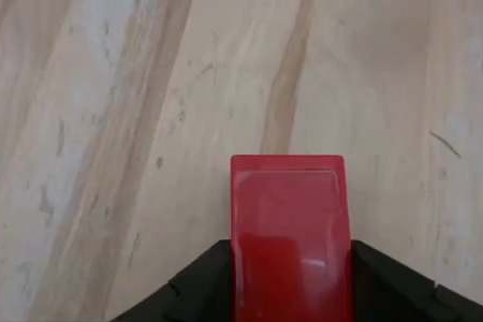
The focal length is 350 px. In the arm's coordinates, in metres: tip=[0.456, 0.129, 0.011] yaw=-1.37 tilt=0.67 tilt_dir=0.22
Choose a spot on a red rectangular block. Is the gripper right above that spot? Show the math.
Red rectangular block: pixel (292, 258)
Going straight down, the gripper lands at: (288, 253)
Gap right in the picture ≈ -0.001 m
Gap up in the picture ≈ -0.003 m
Picture right, in the arm's axes = (cos(yaw), sin(yaw)) = (cos(-1.37), sin(-1.37)) = (0.199, -0.980)
Picture up, in the arm's axes = (-sin(yaw), cos(yaw)) = (0.980, 0.199)
Move = gap right * picture right + gap up * picture up = -0.001 * (0.199, -0.980) + (-0.003) * (0.980, 0.199) = (-0.003, 0.000) m
New position = tip + move = (0.456, 0.129) + (-0.003, 0.000) = (0.453, 0.129) m
Distance to move = sqrt((-0.003)^2 + 0.000^2) = 0.003 m
Lined up (within 0.02 m)? 0.003 < 0.02, so yes
